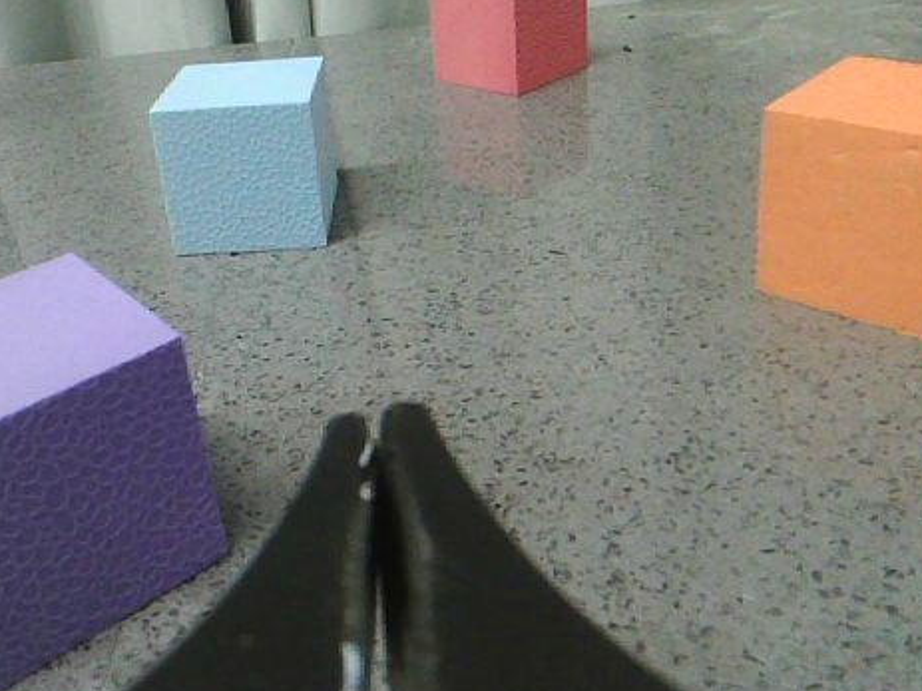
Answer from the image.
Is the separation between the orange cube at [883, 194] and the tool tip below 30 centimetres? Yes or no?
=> Yes
